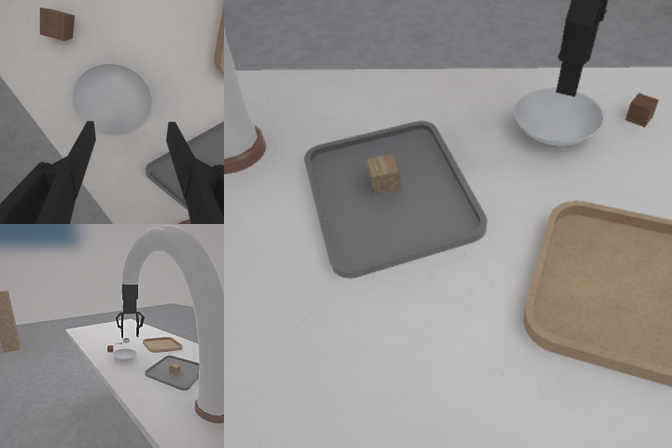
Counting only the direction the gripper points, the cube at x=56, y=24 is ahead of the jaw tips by 7.6 centimetres.
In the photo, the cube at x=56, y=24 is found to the left of the gripper.
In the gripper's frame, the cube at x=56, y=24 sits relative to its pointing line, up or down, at 9.5 centimetres up.
